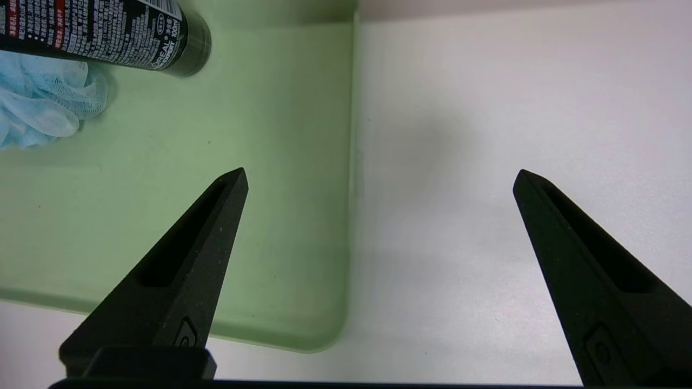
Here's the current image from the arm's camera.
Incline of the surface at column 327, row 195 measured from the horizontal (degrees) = 1 deg
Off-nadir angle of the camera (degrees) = 14 deg
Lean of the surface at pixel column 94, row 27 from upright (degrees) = 13 deg
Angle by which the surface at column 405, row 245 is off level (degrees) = 0 deg
